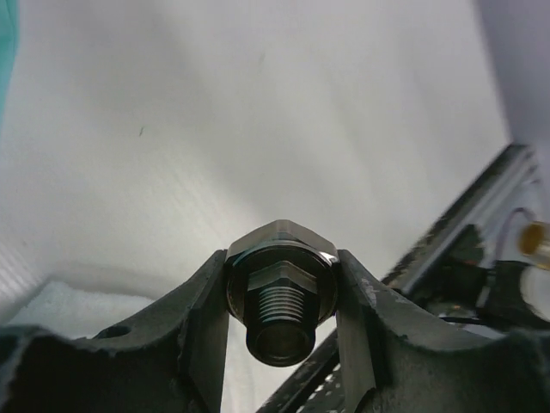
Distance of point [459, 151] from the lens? 52.5 cm.
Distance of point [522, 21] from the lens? 53.5 cm.
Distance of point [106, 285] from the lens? 30.9 cm.
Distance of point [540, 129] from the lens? 61.2 cm.
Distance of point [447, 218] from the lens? 53.3 cm.
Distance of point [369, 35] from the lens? 41.7 cm.
